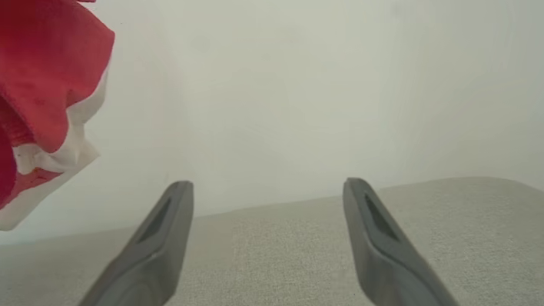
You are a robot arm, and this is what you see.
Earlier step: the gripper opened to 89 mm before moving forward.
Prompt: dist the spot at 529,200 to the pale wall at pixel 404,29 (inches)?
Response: roughly 11.3 inches

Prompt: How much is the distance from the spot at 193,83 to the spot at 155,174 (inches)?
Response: roughly 6.1 inches

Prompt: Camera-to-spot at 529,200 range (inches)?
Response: roughly 15.6 inches

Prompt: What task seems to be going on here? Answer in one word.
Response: Unclear

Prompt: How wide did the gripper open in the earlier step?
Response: 89 mm

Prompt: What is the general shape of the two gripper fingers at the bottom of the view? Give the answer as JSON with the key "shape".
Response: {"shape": "long and tapered"}

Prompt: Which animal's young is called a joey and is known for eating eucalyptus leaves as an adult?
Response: The koala

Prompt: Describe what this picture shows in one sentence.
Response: Two dark grey gripper fingers point towards a grey textured surface in front of a pale wall, with some red and white fabric at the upper left.

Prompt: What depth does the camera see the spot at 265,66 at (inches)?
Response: roughly 21.7 inches

